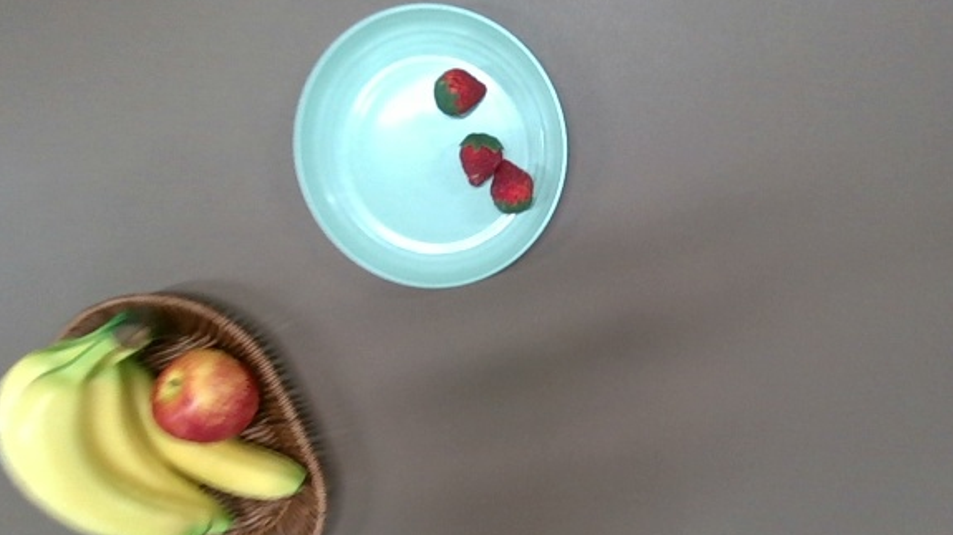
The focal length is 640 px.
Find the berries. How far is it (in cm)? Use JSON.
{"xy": [459, 91], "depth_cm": 44.6}
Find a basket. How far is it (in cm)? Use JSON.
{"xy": [282, 514], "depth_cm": 57.1}
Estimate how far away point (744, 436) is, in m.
0.547
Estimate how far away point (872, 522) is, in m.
0.567
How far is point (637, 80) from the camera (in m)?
0.467
